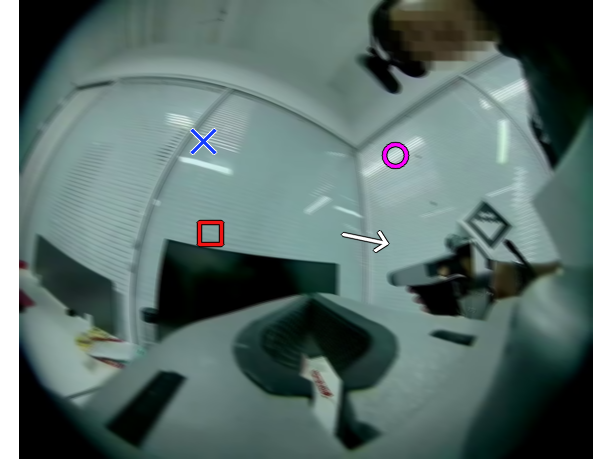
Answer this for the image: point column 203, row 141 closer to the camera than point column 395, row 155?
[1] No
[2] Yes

2

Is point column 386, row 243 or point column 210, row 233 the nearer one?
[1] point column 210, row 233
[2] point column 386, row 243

1

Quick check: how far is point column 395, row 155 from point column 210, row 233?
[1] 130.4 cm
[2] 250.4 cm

1

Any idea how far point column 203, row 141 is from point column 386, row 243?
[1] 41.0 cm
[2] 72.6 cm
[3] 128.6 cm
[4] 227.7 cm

3

